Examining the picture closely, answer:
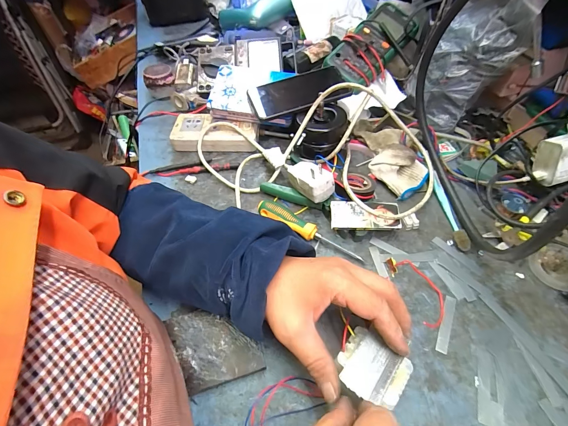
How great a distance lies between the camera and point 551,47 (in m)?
0.41

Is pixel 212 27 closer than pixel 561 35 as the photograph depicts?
No

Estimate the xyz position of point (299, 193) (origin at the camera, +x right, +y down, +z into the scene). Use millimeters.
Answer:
(23, -28, 417)

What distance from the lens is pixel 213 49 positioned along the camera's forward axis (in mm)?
575

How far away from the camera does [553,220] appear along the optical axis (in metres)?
0.23

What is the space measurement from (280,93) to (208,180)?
7.34 inches

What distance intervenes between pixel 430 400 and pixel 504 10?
476mm

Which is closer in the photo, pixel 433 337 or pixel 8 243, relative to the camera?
pixel 8 243

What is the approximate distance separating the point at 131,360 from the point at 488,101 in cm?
61.5

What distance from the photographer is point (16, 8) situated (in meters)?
1.39

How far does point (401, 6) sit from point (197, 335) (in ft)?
2.27

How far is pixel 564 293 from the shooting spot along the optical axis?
33.2 cm

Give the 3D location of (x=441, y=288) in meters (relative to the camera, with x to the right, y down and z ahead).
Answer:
(0.188, 0.090, 0.348)

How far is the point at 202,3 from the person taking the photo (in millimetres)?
829

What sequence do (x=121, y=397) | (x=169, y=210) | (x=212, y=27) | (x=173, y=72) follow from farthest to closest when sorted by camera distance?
(x=212, y=27)
(x=173, y=72)
(x=169, y=210)
(x=121, y=397)

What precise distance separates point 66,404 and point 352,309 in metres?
0.20

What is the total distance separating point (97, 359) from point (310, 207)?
0.30 meters

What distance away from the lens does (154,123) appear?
56.5cm

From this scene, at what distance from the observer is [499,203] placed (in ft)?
1.35

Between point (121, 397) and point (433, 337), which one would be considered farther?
point (433, 337)

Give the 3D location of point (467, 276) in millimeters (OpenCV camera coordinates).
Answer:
(223, 77, 354)

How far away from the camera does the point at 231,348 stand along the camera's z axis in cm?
30.6

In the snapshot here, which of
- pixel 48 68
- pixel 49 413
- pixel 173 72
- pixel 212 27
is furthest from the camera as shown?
pixel 48 68
